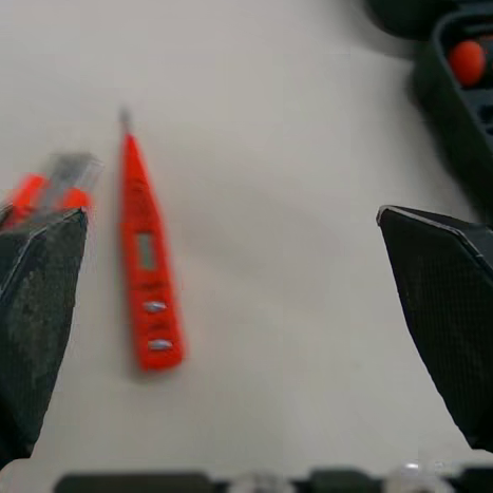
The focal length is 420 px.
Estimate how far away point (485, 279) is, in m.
0.064
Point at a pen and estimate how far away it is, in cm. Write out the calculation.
Location: (146, 272)
Opposite edges: (120, 244), (166, 237)
Apparent span = sqrt((166 - 120)^2 + (244 - 237)^2) = 47 px
Real span: about 2.2 cm
Depth = focal length * real span / apparent span = 420 * 2.2 / 47 = 19.7 cm
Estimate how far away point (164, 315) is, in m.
0.181
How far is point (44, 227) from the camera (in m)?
0.074
